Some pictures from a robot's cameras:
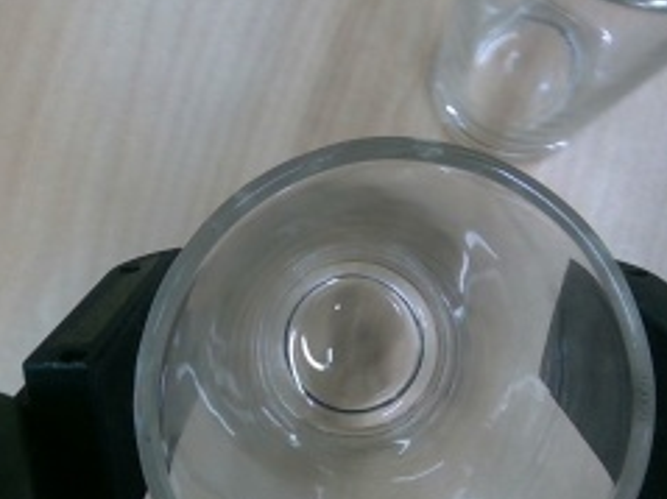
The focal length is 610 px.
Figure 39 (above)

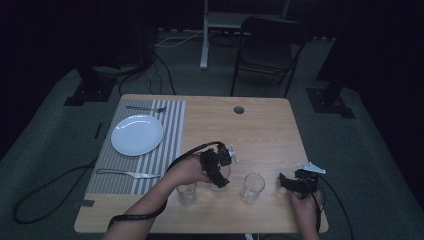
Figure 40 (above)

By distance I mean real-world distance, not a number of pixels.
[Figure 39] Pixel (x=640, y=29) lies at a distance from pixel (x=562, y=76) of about 1.1 inches.
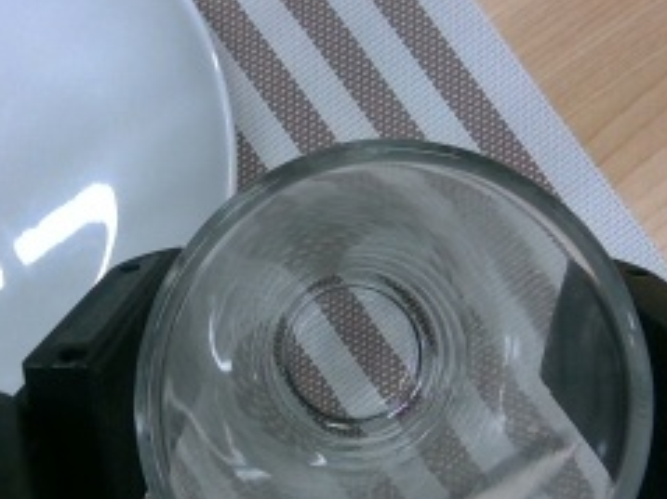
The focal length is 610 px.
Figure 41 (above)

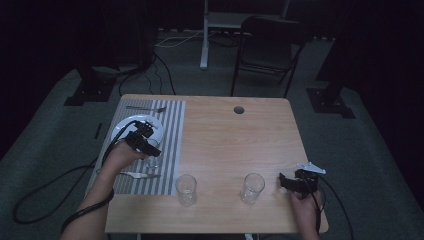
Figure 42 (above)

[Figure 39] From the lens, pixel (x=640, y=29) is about 4.7 inches away.
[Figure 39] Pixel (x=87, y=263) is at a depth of 8.6 inches.
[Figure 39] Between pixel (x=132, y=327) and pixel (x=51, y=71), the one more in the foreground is pixel (x=132, y=327).
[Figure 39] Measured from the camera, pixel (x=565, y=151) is 8.6 inches away.
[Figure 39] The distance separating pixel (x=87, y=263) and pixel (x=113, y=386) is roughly 6.2 inches.
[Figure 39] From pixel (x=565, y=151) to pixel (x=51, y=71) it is 7.5 inches.
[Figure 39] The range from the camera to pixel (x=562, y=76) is 5.8 inches.
